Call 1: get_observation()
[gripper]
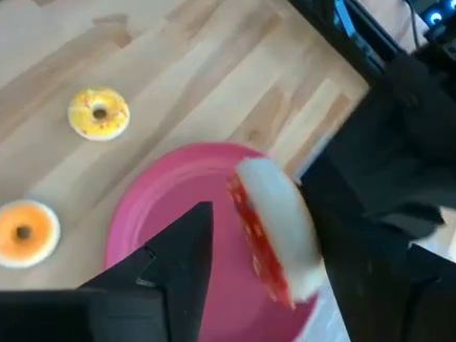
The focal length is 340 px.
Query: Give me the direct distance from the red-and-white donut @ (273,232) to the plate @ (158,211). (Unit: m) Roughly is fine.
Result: 0.22 m
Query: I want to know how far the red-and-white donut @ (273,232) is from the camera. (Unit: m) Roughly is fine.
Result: 0.10 m
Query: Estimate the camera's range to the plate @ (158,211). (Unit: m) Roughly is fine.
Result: 0.30 m
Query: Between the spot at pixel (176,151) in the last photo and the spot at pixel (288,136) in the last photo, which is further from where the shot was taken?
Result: The spot at pixel (288,136) in the last photo
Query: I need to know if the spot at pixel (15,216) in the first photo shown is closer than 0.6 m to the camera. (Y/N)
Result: Y
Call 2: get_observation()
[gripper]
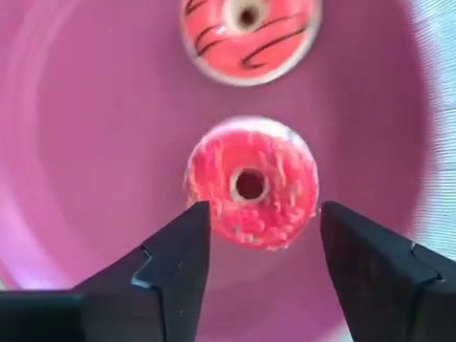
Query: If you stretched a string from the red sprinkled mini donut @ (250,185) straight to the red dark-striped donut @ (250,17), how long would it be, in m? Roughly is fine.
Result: 0.06 m
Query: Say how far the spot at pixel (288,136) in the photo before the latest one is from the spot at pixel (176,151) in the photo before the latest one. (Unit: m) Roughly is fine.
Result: 0.14 m
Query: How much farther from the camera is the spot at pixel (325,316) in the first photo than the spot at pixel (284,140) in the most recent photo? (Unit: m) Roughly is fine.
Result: 0.23 m
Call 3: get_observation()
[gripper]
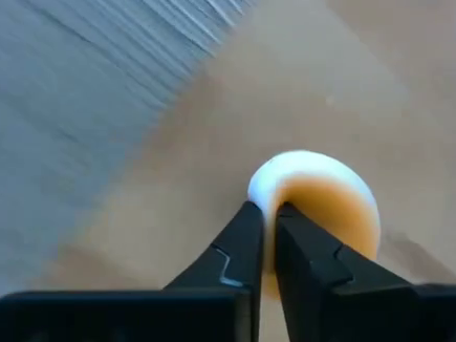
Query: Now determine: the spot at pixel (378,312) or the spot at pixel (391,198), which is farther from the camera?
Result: The spot at pixel (391,198)
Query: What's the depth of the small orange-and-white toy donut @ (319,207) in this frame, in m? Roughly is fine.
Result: 0.11 m
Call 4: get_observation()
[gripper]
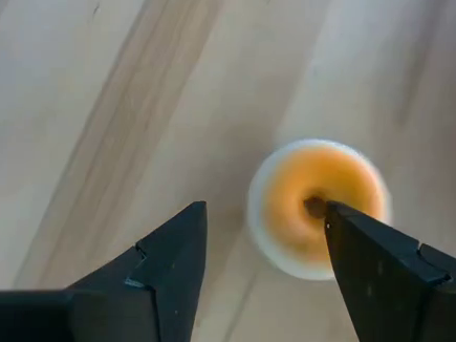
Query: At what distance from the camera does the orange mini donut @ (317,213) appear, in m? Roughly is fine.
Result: 0.12 m
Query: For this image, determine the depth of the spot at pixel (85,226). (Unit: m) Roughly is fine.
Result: 0.13 m
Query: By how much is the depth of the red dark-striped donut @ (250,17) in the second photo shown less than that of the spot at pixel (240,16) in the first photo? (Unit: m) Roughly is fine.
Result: 0.28 m
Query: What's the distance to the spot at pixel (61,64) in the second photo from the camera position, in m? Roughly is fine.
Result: 0.15 m
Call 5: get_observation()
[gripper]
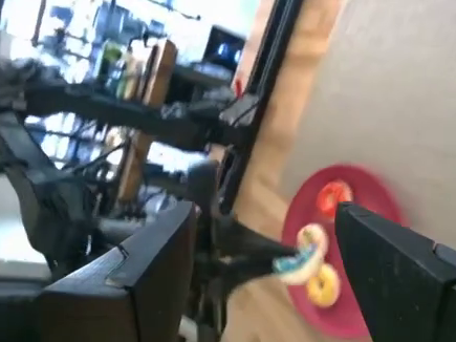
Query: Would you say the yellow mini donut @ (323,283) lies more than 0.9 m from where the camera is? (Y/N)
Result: N
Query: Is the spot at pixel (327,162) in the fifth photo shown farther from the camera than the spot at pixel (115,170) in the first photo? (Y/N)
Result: Y
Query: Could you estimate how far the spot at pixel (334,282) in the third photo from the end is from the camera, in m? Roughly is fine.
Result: 0.06 m
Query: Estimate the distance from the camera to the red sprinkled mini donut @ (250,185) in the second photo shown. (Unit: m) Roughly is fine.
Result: 0.12 m
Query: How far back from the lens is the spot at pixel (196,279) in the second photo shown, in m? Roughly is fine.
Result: 0.08 m
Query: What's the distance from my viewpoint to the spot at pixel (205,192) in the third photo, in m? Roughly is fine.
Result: 0.12 m
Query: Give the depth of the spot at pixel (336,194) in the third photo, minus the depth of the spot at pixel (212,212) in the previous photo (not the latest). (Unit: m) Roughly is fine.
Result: -0.02 m
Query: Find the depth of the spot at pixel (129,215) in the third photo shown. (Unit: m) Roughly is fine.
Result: 0.12 m
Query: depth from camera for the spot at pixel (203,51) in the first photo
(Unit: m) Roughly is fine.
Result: 0.36 m
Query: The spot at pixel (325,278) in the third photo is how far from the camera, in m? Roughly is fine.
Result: 0.06 m
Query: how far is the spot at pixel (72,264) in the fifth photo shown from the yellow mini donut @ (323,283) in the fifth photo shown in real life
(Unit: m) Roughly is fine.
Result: 0.28 m
